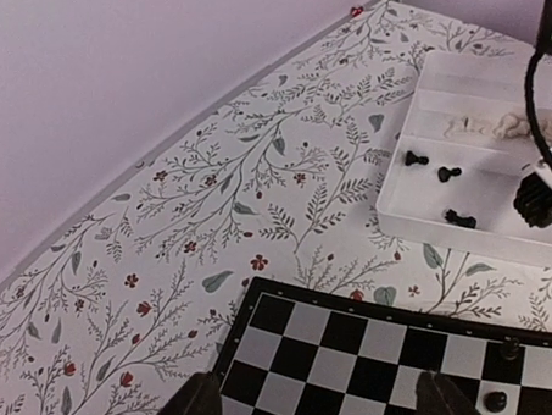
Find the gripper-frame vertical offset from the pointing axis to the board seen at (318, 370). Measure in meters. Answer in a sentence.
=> In the gripper frame, the vertical correction needed to align with the board seen at (318, 370) is 0.170 meters down.
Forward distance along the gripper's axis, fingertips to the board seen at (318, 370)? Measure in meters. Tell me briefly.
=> 0.143 meters more.
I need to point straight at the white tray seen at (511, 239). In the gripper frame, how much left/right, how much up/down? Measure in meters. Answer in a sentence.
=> To line the gripper up with the white tray seen at (511, 239) in its own frame, it should move 0.160 meters to the right and 0.093 meters down.
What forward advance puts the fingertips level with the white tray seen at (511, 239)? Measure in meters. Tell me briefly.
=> 0.204 meters from the fingertips.
